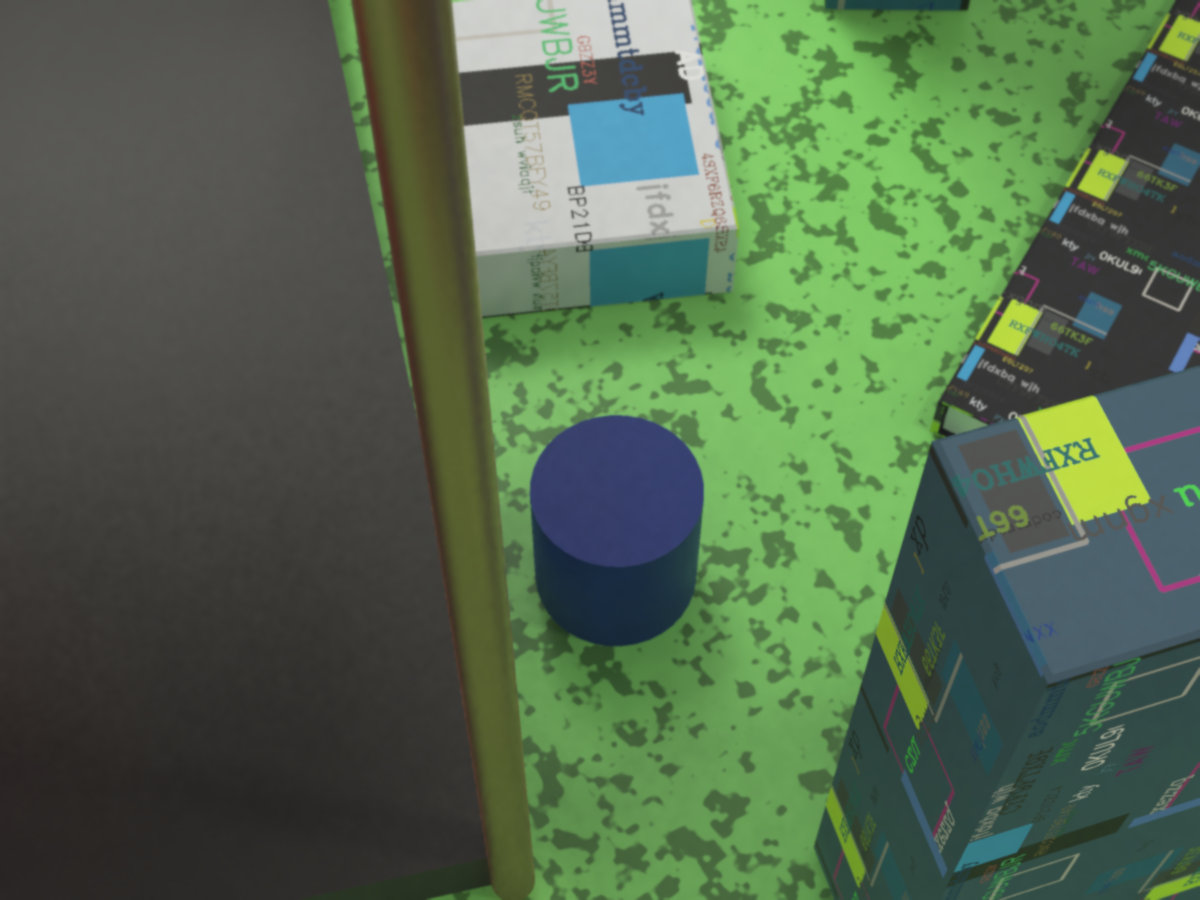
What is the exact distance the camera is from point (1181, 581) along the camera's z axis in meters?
0.250

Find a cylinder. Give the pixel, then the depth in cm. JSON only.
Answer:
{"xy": [616, 529], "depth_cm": 40.4}

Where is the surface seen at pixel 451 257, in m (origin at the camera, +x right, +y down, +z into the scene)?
(-0.016, -0.021, 0.207)

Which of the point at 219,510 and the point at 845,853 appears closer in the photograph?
the point at 845,853

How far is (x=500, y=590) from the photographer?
0.921 feet

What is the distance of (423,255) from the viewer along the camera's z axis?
0.676 feet

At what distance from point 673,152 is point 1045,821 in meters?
0.225

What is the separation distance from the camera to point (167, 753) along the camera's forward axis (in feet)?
1.317

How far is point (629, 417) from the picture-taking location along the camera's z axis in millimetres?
419

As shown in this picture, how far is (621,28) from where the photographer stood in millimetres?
494

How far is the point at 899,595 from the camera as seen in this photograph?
0.974 ft

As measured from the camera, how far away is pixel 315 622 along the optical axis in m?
0.417

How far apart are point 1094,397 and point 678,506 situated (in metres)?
0.153

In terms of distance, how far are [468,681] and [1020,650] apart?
96mm

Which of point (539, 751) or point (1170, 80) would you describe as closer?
point (539, 751)

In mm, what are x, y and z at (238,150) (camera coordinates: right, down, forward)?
(-93, -77, 486)

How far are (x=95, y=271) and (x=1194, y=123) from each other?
11.22 inches

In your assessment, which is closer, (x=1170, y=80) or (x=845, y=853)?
(x=845, y=853)
